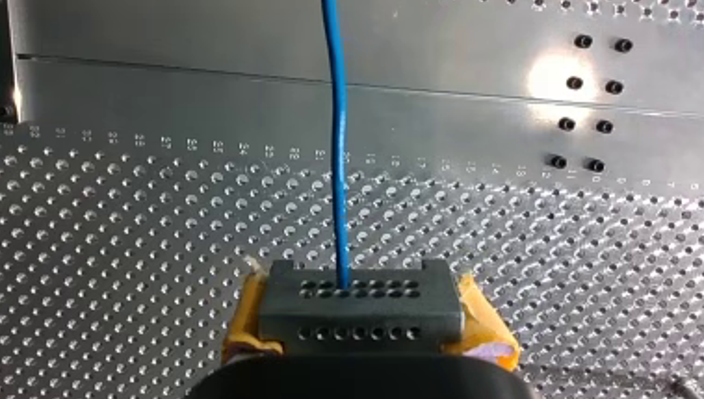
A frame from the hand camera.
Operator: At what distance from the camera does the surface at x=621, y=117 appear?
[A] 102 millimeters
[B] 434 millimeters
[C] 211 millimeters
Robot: B
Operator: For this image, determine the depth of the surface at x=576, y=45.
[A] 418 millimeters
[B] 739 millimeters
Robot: A
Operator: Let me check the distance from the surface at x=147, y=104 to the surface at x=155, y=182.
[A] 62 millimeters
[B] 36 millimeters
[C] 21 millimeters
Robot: A
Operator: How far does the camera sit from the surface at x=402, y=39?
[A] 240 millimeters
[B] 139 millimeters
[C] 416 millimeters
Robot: C
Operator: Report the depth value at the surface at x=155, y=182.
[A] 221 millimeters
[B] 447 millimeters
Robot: B
